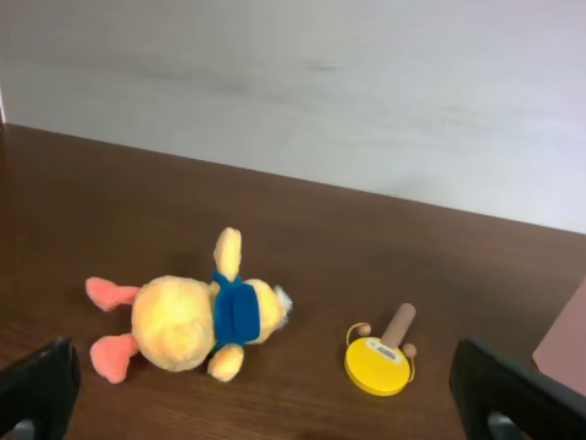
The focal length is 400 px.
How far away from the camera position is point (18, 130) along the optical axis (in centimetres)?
63.5

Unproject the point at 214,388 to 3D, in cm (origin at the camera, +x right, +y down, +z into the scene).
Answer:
(-5.7, 12.1, 28.0)

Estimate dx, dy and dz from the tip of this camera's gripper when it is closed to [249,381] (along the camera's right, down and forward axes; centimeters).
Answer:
(-2.5, 8.6, 19.6)

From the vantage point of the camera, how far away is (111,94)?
0.613 meters

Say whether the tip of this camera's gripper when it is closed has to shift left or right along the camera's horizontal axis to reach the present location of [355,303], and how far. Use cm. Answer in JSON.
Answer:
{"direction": "right", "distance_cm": 6.7}

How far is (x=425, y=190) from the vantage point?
618 millimetres

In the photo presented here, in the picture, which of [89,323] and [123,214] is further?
[123,214]

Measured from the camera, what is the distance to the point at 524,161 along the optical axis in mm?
582

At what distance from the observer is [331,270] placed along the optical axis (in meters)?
0.432

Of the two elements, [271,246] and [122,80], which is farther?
[122,80]

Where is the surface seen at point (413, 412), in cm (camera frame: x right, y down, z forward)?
(8.7, 14.0, 29.2)

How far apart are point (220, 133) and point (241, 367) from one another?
0.411 meters

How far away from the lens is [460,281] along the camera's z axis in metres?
0.454

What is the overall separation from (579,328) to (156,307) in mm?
319

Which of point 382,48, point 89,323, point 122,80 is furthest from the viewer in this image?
point 122,80

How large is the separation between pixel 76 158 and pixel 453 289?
54.5 centimetres

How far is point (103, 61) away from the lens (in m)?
0.592

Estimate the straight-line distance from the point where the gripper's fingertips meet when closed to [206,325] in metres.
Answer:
0.190

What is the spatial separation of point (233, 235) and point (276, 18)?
1.176 feet

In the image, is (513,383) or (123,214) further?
(123,214)

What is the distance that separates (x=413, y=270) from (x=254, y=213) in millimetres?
205

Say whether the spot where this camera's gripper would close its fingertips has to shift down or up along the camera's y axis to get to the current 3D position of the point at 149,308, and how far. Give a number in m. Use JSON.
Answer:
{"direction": "down", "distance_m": 0.027}

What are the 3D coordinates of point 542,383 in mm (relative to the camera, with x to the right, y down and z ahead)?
(44, 29, 72)

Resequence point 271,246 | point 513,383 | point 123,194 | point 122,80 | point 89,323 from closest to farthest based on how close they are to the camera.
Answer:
1. point 513,383
2. point 89,323
3. point 271,246
4. point 123,194
5. point 122,80

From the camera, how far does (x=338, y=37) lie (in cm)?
53.9

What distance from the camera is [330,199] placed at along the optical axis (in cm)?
58.9

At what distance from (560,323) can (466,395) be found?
1.012 ft
